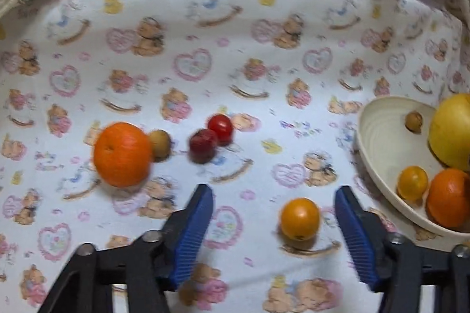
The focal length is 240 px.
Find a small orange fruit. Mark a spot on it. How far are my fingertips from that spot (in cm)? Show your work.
Where the fingertips would meet: pixel (270, 189), depth ≈ 13.1 cm
Small orange fruit: pixel (299, 218), depth ≈ 14.1 cm
Ahead = object depth − fingertip depth = 14.1 − 13.1 = 1.0 cm
Right of the fingertips ≈ 1.7 cm
Down from the fingertips ≈ 2.2 cm
Straight-line distance = √(ahead² + right² + down²) = √(1.0² + 1.7² + 2.2²) = 3.0 cm
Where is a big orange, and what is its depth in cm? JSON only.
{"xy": [122, 153], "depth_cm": 14.6}
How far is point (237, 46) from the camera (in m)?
0.218
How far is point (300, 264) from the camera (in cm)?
14.0
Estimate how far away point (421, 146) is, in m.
0.241
